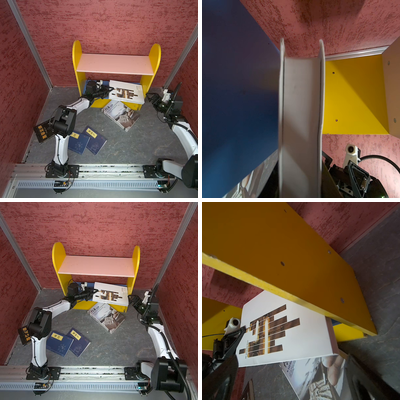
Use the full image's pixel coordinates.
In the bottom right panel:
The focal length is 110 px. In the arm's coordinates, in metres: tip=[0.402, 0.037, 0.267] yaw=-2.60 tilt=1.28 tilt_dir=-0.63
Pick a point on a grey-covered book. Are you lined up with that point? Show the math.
Grey-covered book: at (313, 376)
Spot straight below the gripper: (392, 376)
Gap right in the picture ≈ -0.162 m
Gap up in the picture ≈ 0.003 m
Picture right, in the arm's axes = (cos(yaw), sin(yaw)) = (cos(-2.60), sin(-2.60)) = (-0.857, -0.516)
Picture up, in the arm's axes = (-sin(yaw), cos(yaw)) = (0.516, -0.857)
Move = gap right × picture right + gap up × picture up = -0.162 × (-0.857, -0.516) + 0.003 × (0.516, -0.857) = (0.140, 0.081) m
Goal = tip + move = (0.402, 0.037) + (0.140, 0.081) = (0.542, 0.118) m
Length of the move = √(0.140² + 0.081²) = 0.162 m
Lined up (within 0.02 m)? 0.162 ≥ 0.02, so no
